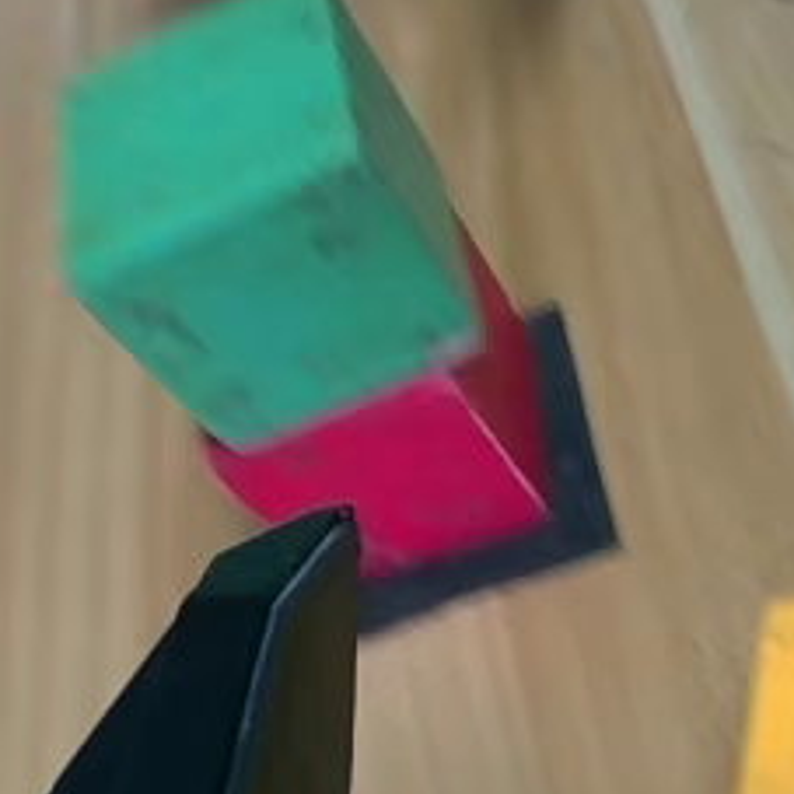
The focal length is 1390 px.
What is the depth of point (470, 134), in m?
0.279
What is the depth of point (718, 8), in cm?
27.5
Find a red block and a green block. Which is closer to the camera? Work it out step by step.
Red block: at (435, 463), depth ≈ 20.4 cm
Green block: at (257, 229), depth ≈ 16.4 cm
Compare the depths: 16.4 < 20.4
Answer: green block
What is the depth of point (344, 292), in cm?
17.5
